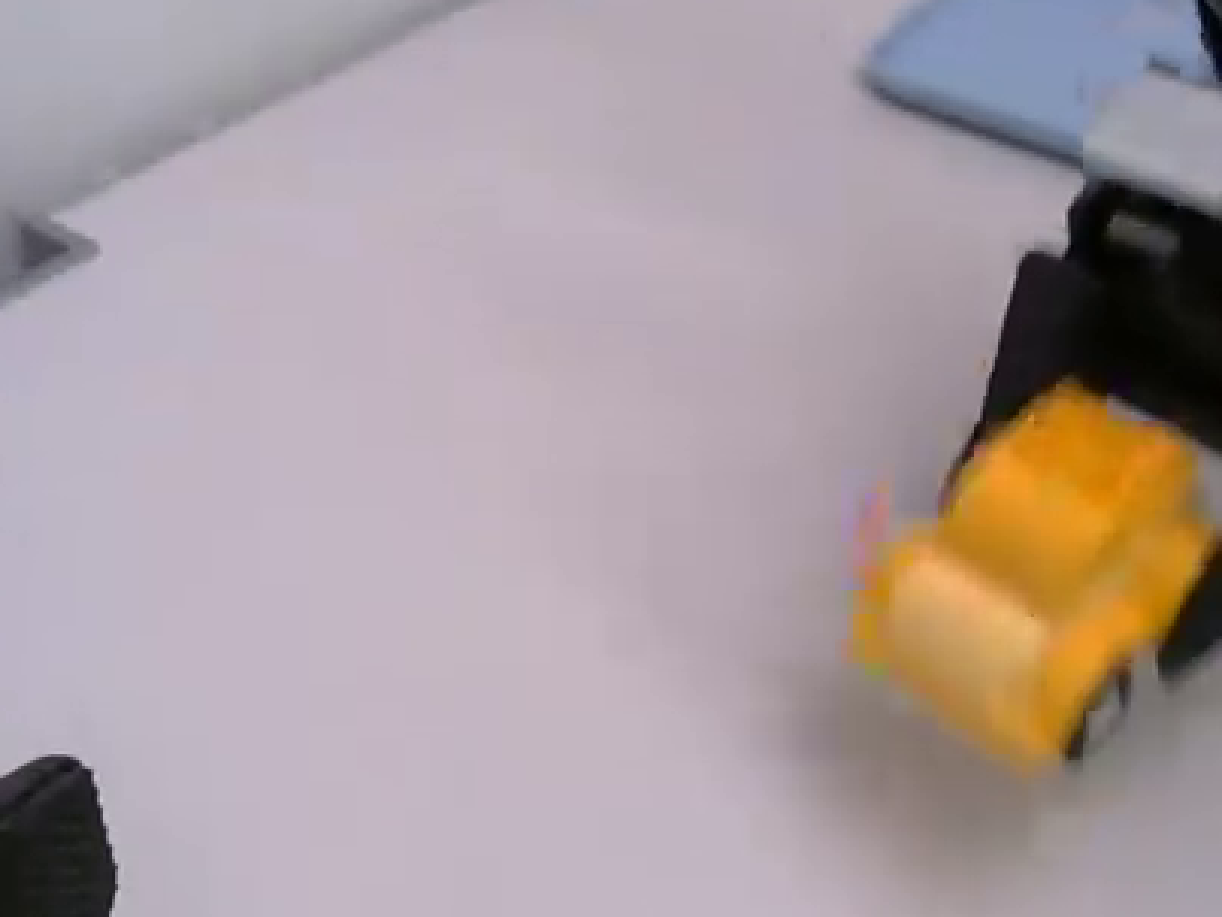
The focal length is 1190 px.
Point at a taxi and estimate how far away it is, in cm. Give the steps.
Pixel: (1042, 555)
Edge pixels: (923, 705), (1155, 422)
Apparent span = sqrt((1155 - 923)^2 + (705 - 422)^2) = 366 px
Actual span: about 8.4 cm
Depth = focal length * actual span / apparent span = 1190 * 8.4 / 366 = 27.3 cm
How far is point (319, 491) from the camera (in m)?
0.35
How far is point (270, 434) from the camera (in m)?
0.37
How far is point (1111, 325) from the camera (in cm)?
30.7
